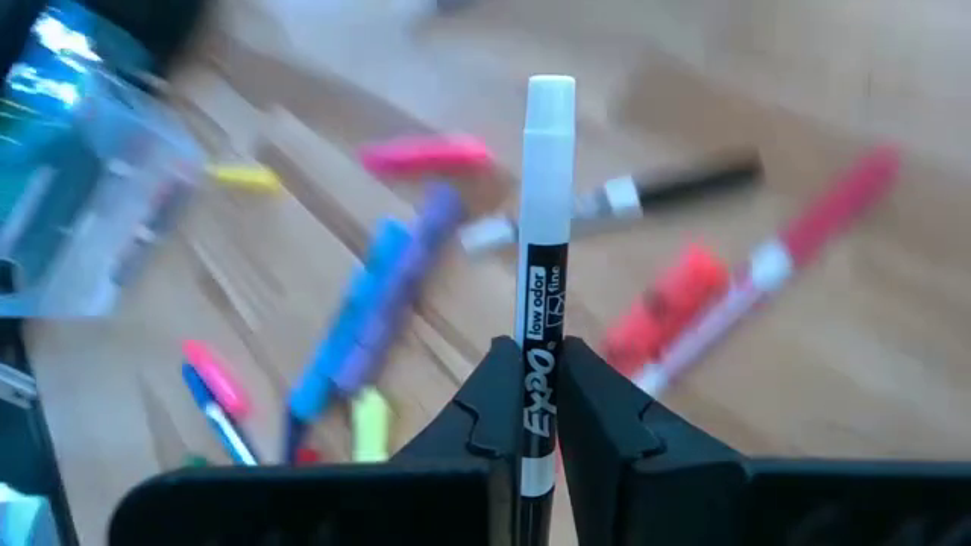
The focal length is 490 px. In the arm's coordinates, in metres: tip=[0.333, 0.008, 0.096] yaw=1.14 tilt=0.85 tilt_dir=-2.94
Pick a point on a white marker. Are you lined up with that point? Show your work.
White marker: at (543, 199)
Where the gripper would land if lowered vertically: (667, 384)
Gap right in the image ≈ 0.014 m (as if seen from straight overhead; perspective puts the point's pixel left of the landing spot)
Gap up in the image ≈ 0.025 m
Image right, in the arm's axes = (cos(yaw), sin(yaw)) = (cos(1.14), sin(1.14)) = (0.418, 0.909)
Image up, in the arm's axes = (-sin(yaw), cos(yaw)) = (-0.909, 0.418)
Move = gap right × image right + gap up × image up = 0.014 × (0.418, 0.909) + 0.025 × (-0.909, 0.418) = (-0.017, 0.023) m
Goal = tip + move = (0.333, 0.008) + (-0.017, 0.023) = (0.316, 0.031) m
Length of the move = √((-0.017)² + 0.023²) = 0.029 m
Lined up (within 0.02 m)? 0.029 ≥ 0.02, so no
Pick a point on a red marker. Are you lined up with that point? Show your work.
Red marker: at (783, 255)
Where the gripper would land if lowered vertically: (667, 384)
Gap right in the image ≈ 0.045 m
Gap up in the image ≈ 0.045 m
Image right, in the arm's axes = (cos(yaw), sin(yaw)) = (cos(1.14), sin(1.14)) = (0.418, 0.909)
Image up, in the arm's axes = (-sin(yaw), cos(yaw)) = (-0.909, 0.418)
Move = gap right × image right + gap up × image up = 0.045 × (0.418, 0.909) + 0.045 × (-0.909, 0.418) = (-0.022, 0.060) m
Goal = tip + move = (0.333, 0.008) + (-0.022, 0.060) = (0.311, 0.068) m
Length of the move = √((-0.022)² + 0.060²) = 0.064 m
Lined up (within 0.02 m)? 0.064 ≥ 0.02, so no
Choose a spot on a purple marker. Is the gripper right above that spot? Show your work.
Purple marker: at (443, 211)
Where the gripper would land if lowered vertically: (667, 384)
Gap right in the image ≈ -0.098 m
Gap up in the image ≈ 0.088 m
Image right, in the arm's axes = (cos(yaw), sin(yaw)) = (cos(1.14), sin(1.14)) = (0.418, 0.909)
Image up, in the arm's axes = (-sin(yaw), cos(yaw)) = (-0.909, 0.418)
Move = gap right × image right + gap up × image up = -0.098 × (0.418, 0.909) + 0.088 × (-0.909, 0.418) = (-0.121, -0.052) m
Goal = tip + move = (0.333, 0.008) + (-0.121, -0.052) = (0.212, -0.044) m
Length of the move = √((-0.121)² + (-0.052)²) = 0.132 m
Lined up (within 0.02 m)? 0.132 ≥ 0.02, so no
